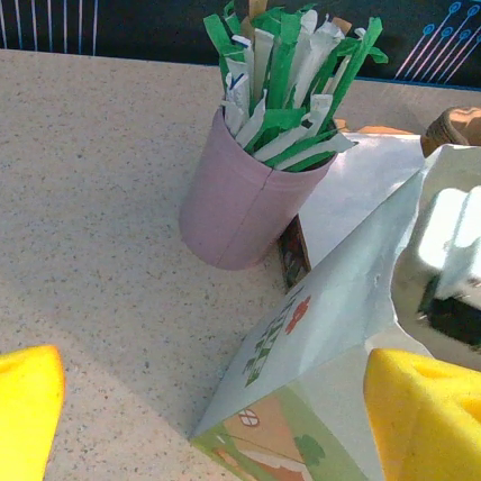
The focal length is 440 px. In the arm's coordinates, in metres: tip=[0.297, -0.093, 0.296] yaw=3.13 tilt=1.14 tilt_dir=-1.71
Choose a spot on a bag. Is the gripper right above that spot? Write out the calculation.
Bag: at (286, 418)
Going straight down, the gripper lands: below the image
Offset right in the image ≈ 0.069 m
Offset up in the image ≈ 0.018 m
Image right, in the arm's axes = (cos(yaw), sin(yaw)) = (cos(3.13), sin(3.13)) = (-1.000, 0.012)
Image up, in the arm's axes = (-sin(yaw), cos(yaw)) = (-0.012, -1.000)
Move = offset right · image right + offset up · image up = 0.069 · (-1.000, 0.012) + 0.018 · (-0.012, -1.000) = (-0.069, -0.017) m
New position = tip + move = (0.297, -0.093) + (-0.069, -0.017) = (0.228, -0.110) m
Length of the move = √((-0.069)² + (-0.017)²) = 0.071 m
Lined up (within 0.02 m)? 0.071 ≥ 0.02, so no
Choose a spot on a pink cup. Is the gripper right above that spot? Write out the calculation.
Pink cup: at (241, 205)
Going straight down, the gripper lands: below the image
Offset right in the image ≈ 0.072 m
Offset up in the image ≈ 0.191 m
Image right, in the arm's axes = (cos(yaw), sin(yaw)) = (cos(3.13), sin(3.13)) = (-1.000, 0.012)
Image up, in the arm's axes = (-sin(yaw), cos(yaw)) = (-0.012, -1.000)
Move = offset right · image right + offset up · image up = 0.072 · (-1.000, 0.012) + 0.191 · (-0.012, -1.000) = (-0.074, -0.190) m
New position = tip + move = (0.297, -0.093) + (-0.074, -0.190) = (0.223, -0.283) m
Length of the move = √((-0.074)² + (-0.190)²) = 0.204 m
Lined up (within 0.02 m)? 0.204 ≥ 0.02, so no
